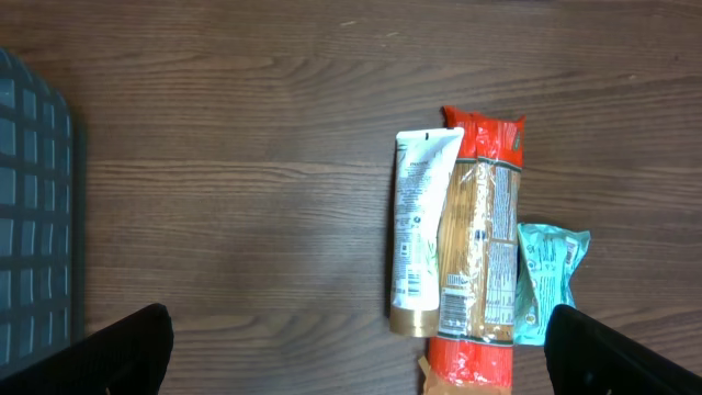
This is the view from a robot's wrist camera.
What's the sideways correction so the jaws line up with the tube at (428, 147), in centimetres? Roughly is fine.
right by 8
How far must I push the gripper forward so the fingertips line up with the tube at (428, 147), in centimetres? Roughly is fine.
29
